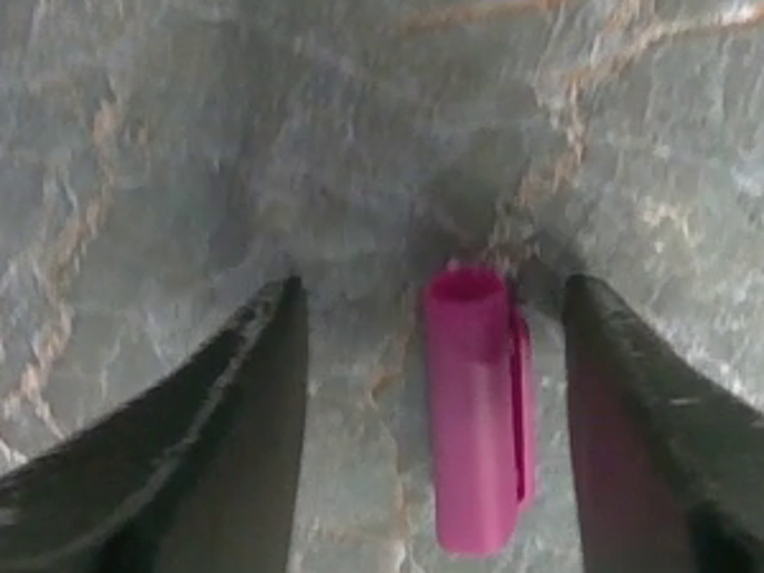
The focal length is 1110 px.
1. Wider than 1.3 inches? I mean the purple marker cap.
nope
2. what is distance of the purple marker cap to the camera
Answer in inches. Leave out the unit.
6
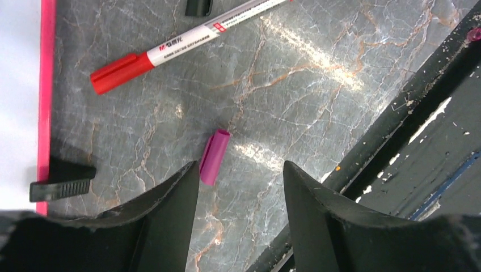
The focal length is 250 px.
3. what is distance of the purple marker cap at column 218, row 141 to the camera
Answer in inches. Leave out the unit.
7
